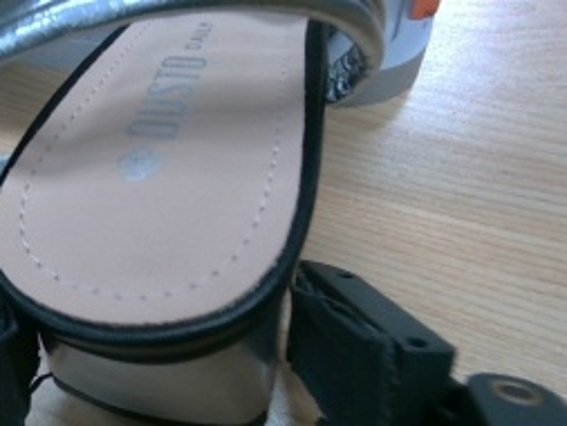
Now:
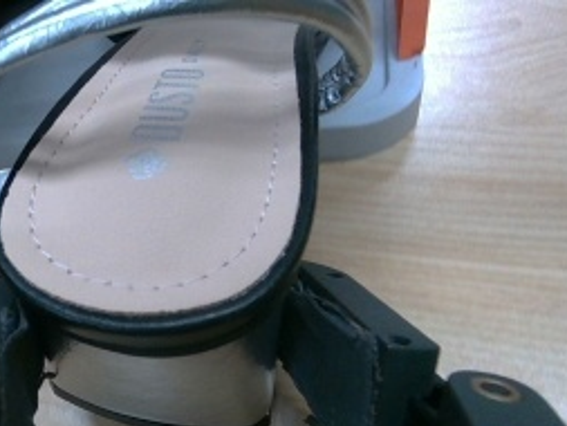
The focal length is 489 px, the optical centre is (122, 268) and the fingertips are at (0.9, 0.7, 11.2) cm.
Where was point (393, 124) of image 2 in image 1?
[391, 78]
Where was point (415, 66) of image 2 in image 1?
[425, 26]
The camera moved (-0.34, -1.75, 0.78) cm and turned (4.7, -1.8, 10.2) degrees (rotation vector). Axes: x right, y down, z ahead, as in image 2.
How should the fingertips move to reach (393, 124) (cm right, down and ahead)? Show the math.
Same point in image 1: (391, 78)
Lens distortion: small
Without the rotation = (391, 78) rotated by (-4.7, 1.8, -10.2) degrees = (368, 75)
Parallax in y = 75 − 124 = -49 px
Pixels from centre = 75 − 268 = -193 px
Depth = (focal length × move down − pixels from centre × move ahead) ÷ parallax = (489 × (-1.75) − (-193) × 0.78) ÷ (-49) = (-855.75 − (-150.54)) ÷ (-49) = -705.21 ÷ (-49) = 14.4 cm
Right of the camera = (x − centre x) × depth ÷ focal length = (393 − 122) × 14.4 ÷ 489 = 8.0 cm
Down from the camera = (y − centre y) × depth ÷ focal length = (124 − 268) × 14.4 ÷ 489 = -4.2 cm
From the fingertips = (right, down, depth) − fingertips = (8.0, -4.2, 14.4) − (0.9, 0.7, 11.2) = (7.1, -4.9, 3.2) cm
Between the fingers? no
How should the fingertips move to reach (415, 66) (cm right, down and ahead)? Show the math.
Same point in image 1: (425, 26)
Lens distortion: small
Without the rotation = (425, 26) rotated by (-4.7, 1.8, -10.2) degrees = (390, 21)
Parallax in y = 21 − 66 = -45 px
Pixels from centre = 21 − 268 = -247 px
Depth = (focal length × move down − pixels from centre × move ahead) ÷ parallax = (489 × (-1.75) − (-247) × 0.78) ÷ (-45) = (-855.75 − (-192.66)) ÷ (-45) = -663.09 ÷ (-45) = 14.7 cm
Right of the camera = (x − centre x) × depth ÷ focal length = (415 − 122) × 14.7 ÷ 489 = 8.8 cm
Down from the camera = (y − centre y) × depth ÷ focal length = (66 − 268) × 14.7 ÷ 489 = -6.1 cm
From the fingertips = (right, down, depth) − fingertips = (8.8, -6.1, 14.7) − (0.9, 0.7, 11.2) = (7.9, -6.8, 3.5) cm
Between the fingers? no
